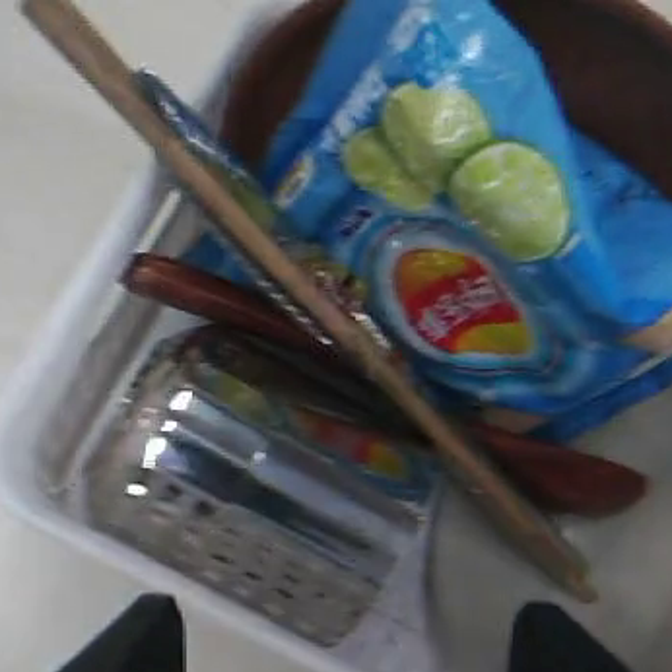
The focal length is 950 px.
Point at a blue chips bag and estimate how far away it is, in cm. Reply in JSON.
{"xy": [500, 234], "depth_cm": 20.1}
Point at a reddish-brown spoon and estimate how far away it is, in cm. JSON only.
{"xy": [560, 474], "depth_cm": 28.0}
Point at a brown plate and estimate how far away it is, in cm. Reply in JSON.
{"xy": [636, 98], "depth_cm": 21.7}
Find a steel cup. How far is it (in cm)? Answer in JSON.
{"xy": [257, 486], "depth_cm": 24.4}
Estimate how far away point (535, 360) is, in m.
0.236
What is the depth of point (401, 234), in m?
0.224
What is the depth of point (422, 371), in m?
0.264
